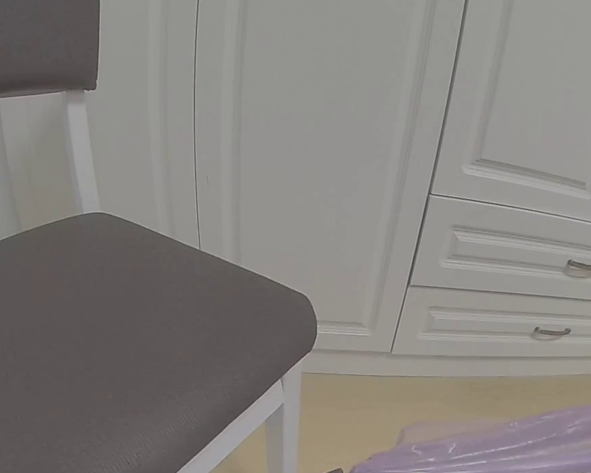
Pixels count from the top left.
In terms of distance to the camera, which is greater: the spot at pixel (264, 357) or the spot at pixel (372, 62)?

the spot at pixel (372, 62)

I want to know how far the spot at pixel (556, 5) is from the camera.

about 44.2 cm

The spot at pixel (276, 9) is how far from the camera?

about 49.6 cm

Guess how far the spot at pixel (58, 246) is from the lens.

about 34.1 cm

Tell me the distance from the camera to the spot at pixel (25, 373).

about 17.4 cm

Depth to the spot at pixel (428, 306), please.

about 67.8 cm

